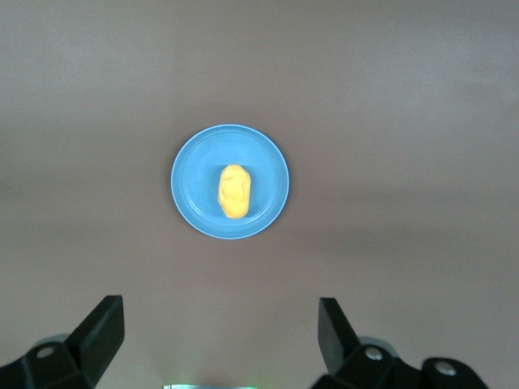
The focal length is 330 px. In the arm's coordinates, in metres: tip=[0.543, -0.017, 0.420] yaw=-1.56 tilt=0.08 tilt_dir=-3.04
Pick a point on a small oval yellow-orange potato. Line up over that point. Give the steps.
Small oval yellow-orange potato: at (235, 180)
Where the gripper would land: (235, 175)
Offset right in the picture: about 0.002 m
Offset up in the picture: about -0.007 m
Picture right, in the arm's axes = (cos(yaw), sin(yaw)) = (cos(-1.56), sin(-1.56)) = (0.011, -1.000)
Picture up, in the arm's axes = (-sin(yaw), cos(yaw)) = (1.000, 0.011)
Move = offset right * picture right + offset up * picture up = 0.002 * (0.011, -1.000) + (-0.007) * (1.000, 0.011) = (-0.007, -0.002) m
Target = tip + move = (0.543, -0.017) + (-0.007, -0.002) = (0.536, -0.019) m
Length of the move = sqrt((-0.007)^2 + (-0.002)^2) = 0.007 m
Lined up before the move (within 0.02 m)? 0.007 < 0.02, so yes
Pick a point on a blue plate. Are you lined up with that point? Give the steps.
Blue plate: at (220, 146)
Where the gripper would land: (235, 175)
Offset right in the picture: about -0.025 m
Offset up in the picture: about 0.043 m
Picture right, in the arm's axes = (cos(yaw), sin(yaw)) = (cos(-1.56), sin(-1.56)) = (0.011, -1.000)
Picture up, in the arm's axes = (-sin(yaw), cos(yaw)) = (1.000, 0.011)
Move = offset right * picture right + offset up * picture up = -0.025 * (0.011, -1.000) + 0.043 * (1.000, 0.011) = (0.043, 0.025) m
Target = tip + move = (0.543, -0.017) + (0.043, 0.025) = (0.586, 0.008) m
Length of the move = sqrt(0.043^2 + 0.025^2) = 0.050 m
Lined up (within 0.02 m)? 0.050 >= 0.02, so no
